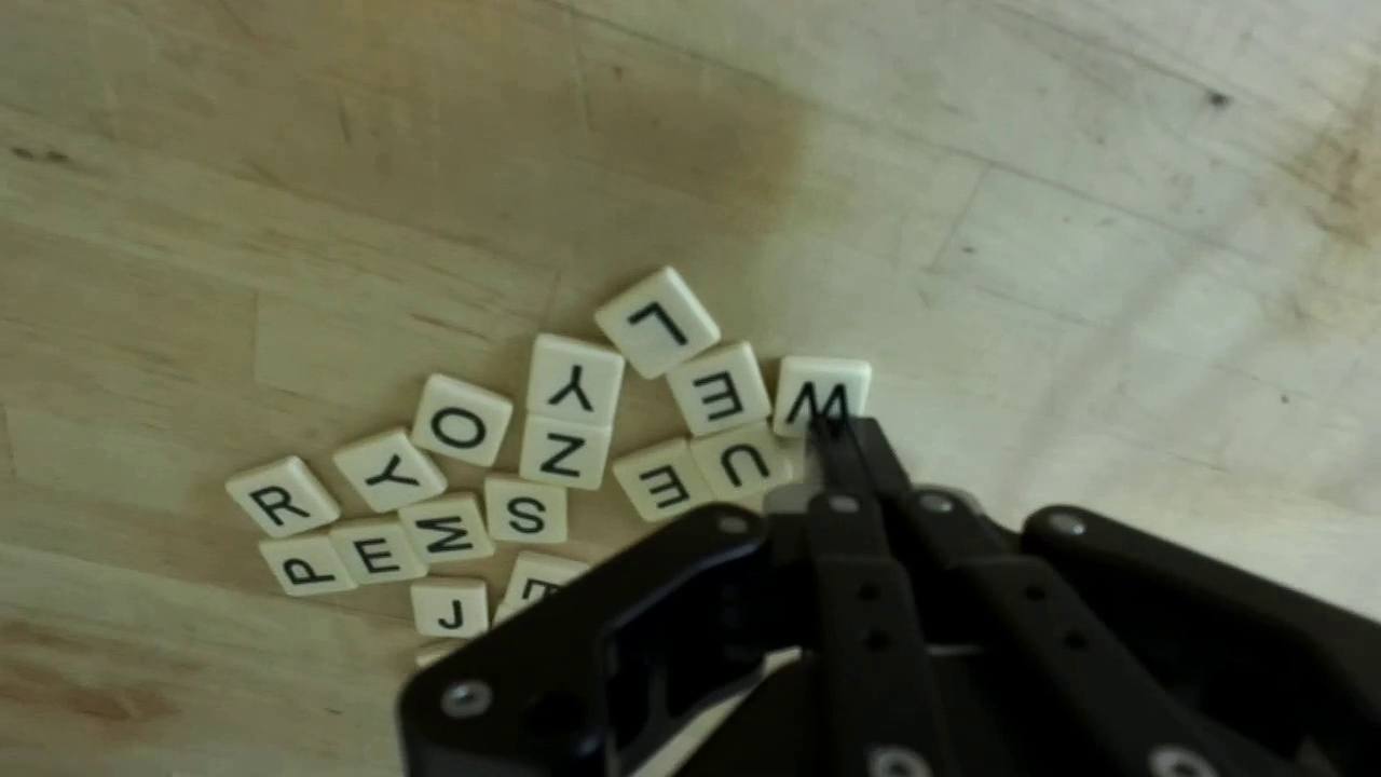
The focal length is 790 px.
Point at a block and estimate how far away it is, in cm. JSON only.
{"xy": [654, 319], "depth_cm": 15.9}
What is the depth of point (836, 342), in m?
0.166
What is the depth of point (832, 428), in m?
0.159
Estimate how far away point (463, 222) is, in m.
0.150
